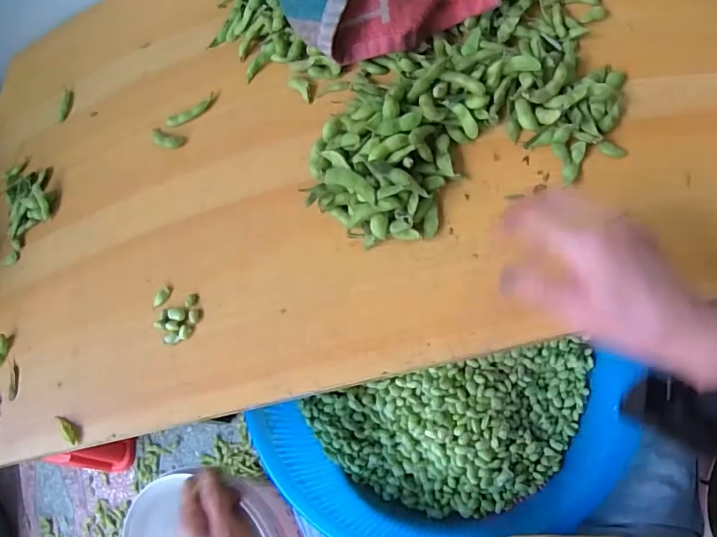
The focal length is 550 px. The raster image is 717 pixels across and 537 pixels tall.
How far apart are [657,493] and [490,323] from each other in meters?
0.268

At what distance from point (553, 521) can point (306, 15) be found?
0.534 meters

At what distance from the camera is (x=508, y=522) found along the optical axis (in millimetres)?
523

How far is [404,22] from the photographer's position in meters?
0.450

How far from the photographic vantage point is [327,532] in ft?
1.584

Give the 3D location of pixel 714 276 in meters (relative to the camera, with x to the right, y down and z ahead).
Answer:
(0.268, 0.000, 0.352)

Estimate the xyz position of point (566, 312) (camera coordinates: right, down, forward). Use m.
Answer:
(0.114, 0.024, 0.283)

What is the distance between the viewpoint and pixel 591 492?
17.95 inches

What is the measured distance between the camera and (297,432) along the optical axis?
1.905 ft

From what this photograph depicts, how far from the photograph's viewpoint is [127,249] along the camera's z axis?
48.4 cm

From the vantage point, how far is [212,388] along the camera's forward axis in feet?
1.391

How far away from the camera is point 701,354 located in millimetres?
236

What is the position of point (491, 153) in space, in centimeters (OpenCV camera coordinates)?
(10.5, -9.6, 43.2)

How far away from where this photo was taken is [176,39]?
57.1 centimetres
